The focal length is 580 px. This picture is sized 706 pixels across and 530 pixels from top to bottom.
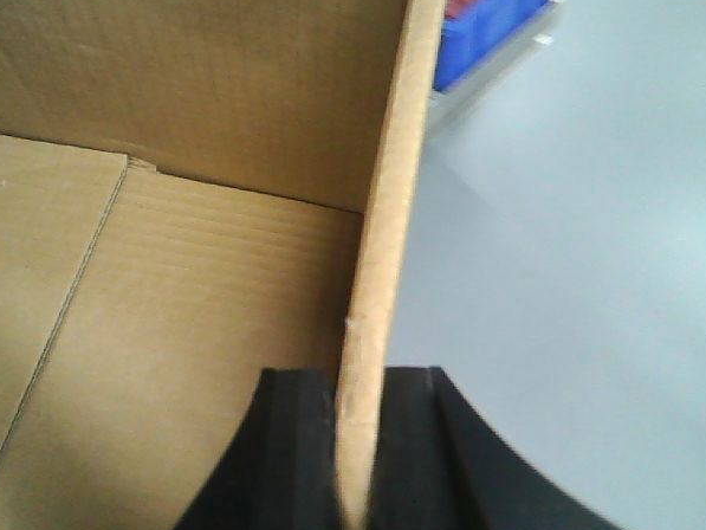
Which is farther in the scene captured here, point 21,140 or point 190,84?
point 21,140

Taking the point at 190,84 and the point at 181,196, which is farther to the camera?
the point at 181,196

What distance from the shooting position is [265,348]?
30.0 centimetres

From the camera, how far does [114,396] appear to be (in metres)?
0.288

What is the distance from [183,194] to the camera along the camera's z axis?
0.331 meters

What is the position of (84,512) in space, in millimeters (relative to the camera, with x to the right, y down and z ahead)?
(-123, 114, 272)

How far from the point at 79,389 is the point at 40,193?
0.396 ft

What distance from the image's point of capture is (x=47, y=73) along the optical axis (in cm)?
28.3

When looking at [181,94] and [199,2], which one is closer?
[199,2]

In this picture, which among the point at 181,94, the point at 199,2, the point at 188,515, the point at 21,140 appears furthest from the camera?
the point at 21,140

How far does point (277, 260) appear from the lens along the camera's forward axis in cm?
31.9

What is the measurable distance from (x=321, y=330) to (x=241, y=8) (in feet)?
0.521

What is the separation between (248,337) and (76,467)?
0.098m

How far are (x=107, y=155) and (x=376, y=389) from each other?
0.940ft

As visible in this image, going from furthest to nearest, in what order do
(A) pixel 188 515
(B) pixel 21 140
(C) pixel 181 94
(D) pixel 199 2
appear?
(B) pixel 21 140 → (C) pixel 181 94 → (D) pixel 199 2 → (A) pixel 188 515

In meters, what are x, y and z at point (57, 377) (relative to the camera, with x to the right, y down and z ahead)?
(-0.146, 0.056, 0.291)

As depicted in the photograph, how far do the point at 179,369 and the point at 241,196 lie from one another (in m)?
0.101

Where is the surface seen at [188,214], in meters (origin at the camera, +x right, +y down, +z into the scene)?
(-0.092, -0.028, 0.328)

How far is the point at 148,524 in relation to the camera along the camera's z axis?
0.272 metres

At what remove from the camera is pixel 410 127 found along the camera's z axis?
116 mm

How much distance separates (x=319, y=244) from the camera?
0.321m

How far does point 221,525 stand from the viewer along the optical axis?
0.071 m
